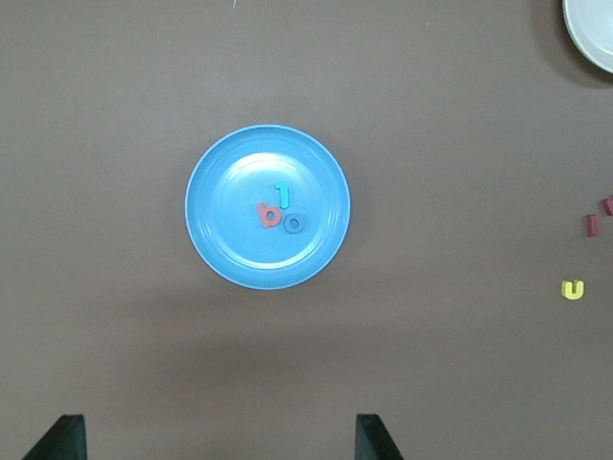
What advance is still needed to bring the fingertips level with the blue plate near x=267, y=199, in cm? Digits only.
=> 40.8
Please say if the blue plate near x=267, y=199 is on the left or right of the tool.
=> right
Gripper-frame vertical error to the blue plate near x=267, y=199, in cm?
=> 9.0 up
